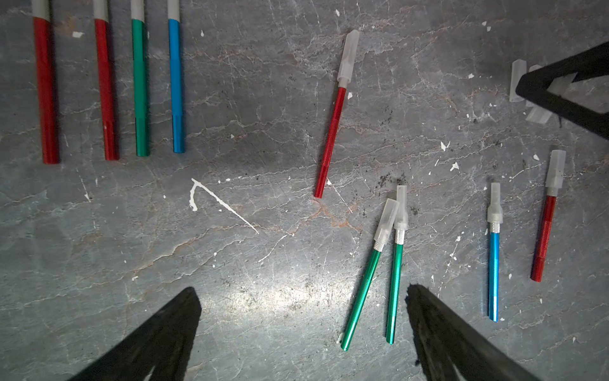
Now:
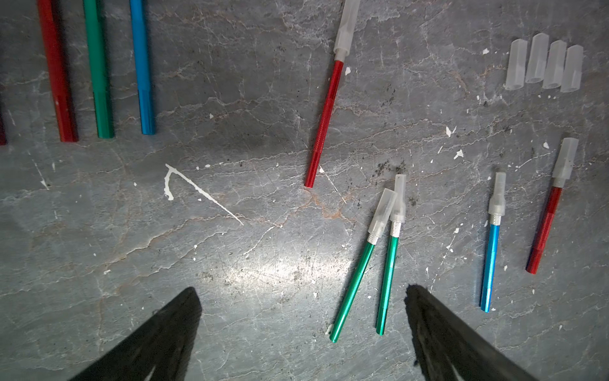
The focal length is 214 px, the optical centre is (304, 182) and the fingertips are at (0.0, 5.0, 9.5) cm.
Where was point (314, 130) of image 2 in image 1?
[321, 146]
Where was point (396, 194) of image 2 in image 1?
[398, 203]
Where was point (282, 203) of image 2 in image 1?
[294, 213]
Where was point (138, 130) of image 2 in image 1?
[170, 149]
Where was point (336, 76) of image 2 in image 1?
[340, 100]
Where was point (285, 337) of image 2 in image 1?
[297, 346]
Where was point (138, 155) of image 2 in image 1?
[169, 170]
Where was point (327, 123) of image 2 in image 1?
[333, 141]
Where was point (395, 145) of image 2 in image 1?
[395, 159]
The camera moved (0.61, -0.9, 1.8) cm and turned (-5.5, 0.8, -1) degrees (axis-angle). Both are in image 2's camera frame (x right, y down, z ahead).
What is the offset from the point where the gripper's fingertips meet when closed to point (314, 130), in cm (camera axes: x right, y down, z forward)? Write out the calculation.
Same point in image 1: (321, 146)
Lens distortion: small
Corrected for the turn = (321, 146) rotated by (5.5, -0.8, 1) degrees = (319, 125)
Shift in x = 319 - 314 = 5 px, too small to triangulate
Depth by eye ≈ 17.4 cm
Right of the camera ≈ 0.8 cm
Down from the camera ≈ -4.0 cm
Offset = (right, down, depth) - fingertips = (0.8, -4.0, 17.4) - (0.0, 5.0, 9.5) = (0.8, -9.0, 7.9) cm
Between the fingers? no
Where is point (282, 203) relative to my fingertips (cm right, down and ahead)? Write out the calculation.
Same point in image 1: (294, 213)
Lens distortion: small, but non-square pixels can throw off triangulation
Depth by eye ≈ 17.6 cm
Right of the camera = (x - centre x) · depth / focal length = (282 - 304) · 17.6 / 214 = -1.8 cm
Down from the camera = (y - centre y) · depth / focal length = (203 - 182) · 17.6 / 214 = 1.7 cm
Offset = (right, down, depth) - fingertips = (-1.8, 1.7, 17.6) - (0.0, 5.0, 9.5) = (-1.8, -3.3, 8.1) cm
Between the fingers? no
